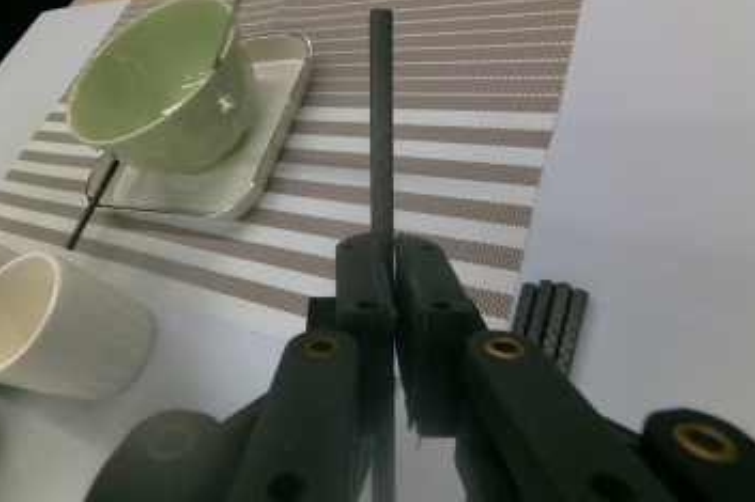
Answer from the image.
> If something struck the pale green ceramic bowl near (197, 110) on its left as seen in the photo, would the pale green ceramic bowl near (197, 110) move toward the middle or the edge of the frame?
The middle.
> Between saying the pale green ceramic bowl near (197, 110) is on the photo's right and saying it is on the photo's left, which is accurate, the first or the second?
The second.
